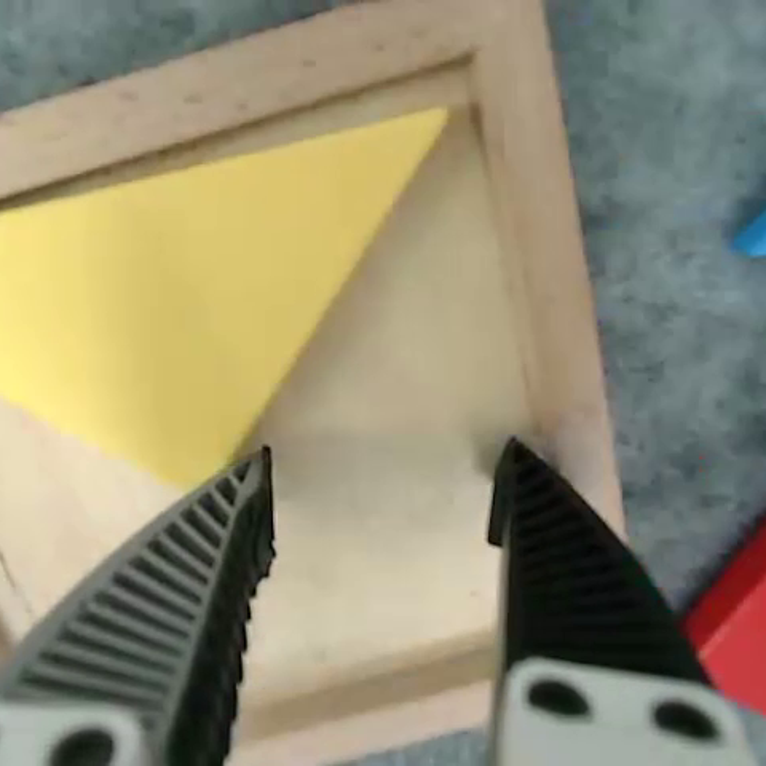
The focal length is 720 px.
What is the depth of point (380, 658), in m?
0.138
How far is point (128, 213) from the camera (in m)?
0.098
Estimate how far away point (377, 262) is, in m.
0.113
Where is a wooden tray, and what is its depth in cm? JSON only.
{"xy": [457, 343], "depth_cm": 11.8}
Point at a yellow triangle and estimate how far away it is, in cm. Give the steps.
Pixel: (141, 311)
Opposite edges: (132, 182), (201, 477)
Size in the image = √((201 - 132)² + (477 - 182)²) = 303 px
Physical size ≈ 4.5 cm
Distance = focal length · physical size / size in the image = 720 · 4.5 / 303 = 10.7 cm
